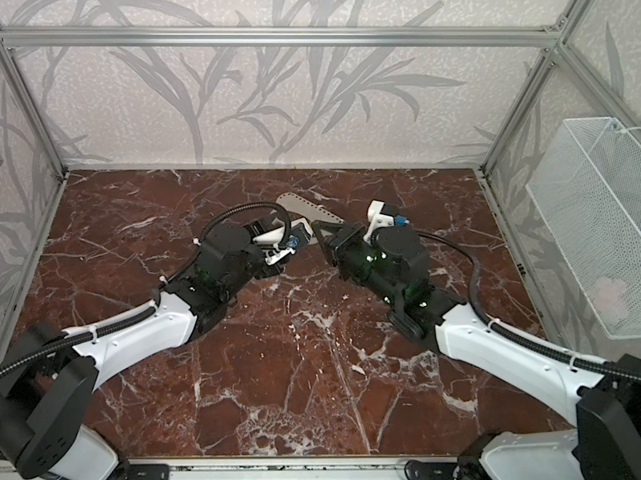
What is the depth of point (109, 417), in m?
0.832
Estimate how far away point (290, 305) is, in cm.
97.7
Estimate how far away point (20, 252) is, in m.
1.099
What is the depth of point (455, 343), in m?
0.580
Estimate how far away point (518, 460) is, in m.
0.581
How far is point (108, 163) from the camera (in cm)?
126.6
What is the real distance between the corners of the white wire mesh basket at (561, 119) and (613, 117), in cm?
9.6
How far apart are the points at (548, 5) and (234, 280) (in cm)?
86.6
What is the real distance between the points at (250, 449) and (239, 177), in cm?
66.1
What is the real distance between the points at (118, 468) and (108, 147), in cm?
81.4
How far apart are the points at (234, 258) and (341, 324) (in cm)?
41.3
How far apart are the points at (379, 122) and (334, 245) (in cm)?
59.0
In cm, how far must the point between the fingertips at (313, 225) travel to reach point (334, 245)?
10.9
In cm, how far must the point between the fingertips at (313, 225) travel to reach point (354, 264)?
12.6
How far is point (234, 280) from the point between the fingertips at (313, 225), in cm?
19.7
